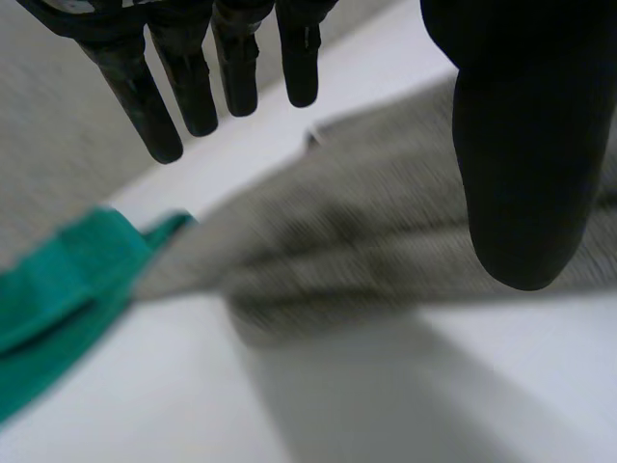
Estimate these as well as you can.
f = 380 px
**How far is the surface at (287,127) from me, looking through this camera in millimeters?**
494

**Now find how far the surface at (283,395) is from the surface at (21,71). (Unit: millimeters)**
633

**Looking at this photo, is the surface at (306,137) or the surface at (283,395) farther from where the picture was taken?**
surface at (306,137)

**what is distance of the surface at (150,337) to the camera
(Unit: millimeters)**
280

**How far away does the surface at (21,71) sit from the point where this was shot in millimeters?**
552

